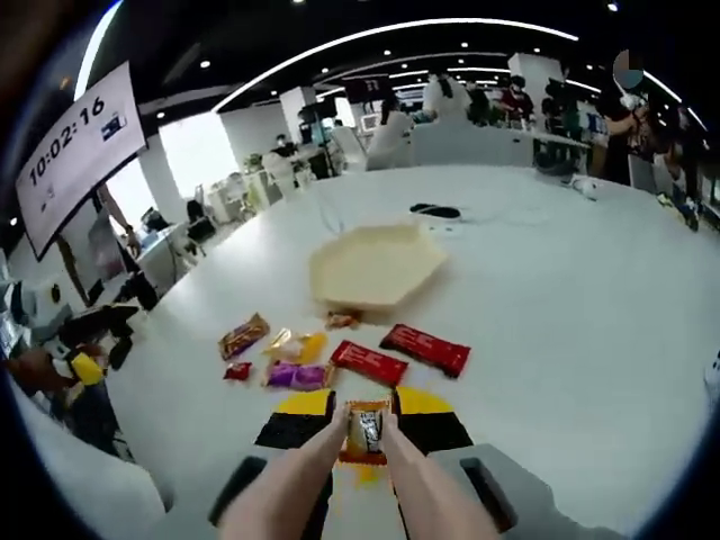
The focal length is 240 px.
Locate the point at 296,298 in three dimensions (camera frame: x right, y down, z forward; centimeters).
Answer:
(-10.8, 3.2, 36.7)

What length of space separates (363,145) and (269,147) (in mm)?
4796

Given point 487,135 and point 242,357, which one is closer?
point 242,357

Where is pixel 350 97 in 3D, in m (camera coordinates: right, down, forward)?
(-0.160, -2.059, 2.121)

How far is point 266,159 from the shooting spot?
9.833 feet

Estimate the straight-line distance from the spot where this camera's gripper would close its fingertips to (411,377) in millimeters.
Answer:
109

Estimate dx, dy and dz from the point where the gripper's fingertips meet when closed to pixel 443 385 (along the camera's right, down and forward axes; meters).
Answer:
(0.065, 0.048, 0.077)

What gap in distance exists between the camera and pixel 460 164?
884 millimetres

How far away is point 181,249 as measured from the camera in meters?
1.791

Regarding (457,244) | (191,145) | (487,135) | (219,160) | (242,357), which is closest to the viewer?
(242,357)

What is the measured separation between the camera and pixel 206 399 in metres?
0.234

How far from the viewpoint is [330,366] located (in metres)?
0.247

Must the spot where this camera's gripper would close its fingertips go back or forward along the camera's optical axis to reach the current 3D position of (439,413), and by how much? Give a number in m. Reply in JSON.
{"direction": "back", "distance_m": 0.048}

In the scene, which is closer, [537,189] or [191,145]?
[537,189]

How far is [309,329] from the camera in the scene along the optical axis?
1.007ft

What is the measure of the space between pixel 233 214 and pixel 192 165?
1.624 meters

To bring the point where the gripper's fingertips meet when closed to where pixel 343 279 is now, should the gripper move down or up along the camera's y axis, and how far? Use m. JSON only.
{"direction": "up", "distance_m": 0.054}

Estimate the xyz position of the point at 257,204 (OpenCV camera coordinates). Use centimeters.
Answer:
(-189.3, -131.6, 374.9)

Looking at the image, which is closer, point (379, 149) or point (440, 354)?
point (440, 354)

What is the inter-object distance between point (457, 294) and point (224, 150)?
238.27 inches

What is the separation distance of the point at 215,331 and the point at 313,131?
4.193 m

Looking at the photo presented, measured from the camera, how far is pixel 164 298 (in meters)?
0.510

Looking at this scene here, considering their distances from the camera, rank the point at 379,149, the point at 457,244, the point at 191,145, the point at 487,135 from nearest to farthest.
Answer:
the point at 457,244 < the point at 487,135 < the point at 379,149 < the point at 191,145

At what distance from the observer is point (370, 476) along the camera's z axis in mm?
147

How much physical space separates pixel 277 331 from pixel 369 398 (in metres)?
0.171

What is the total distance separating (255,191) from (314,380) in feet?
13.570

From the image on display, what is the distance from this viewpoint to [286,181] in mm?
883
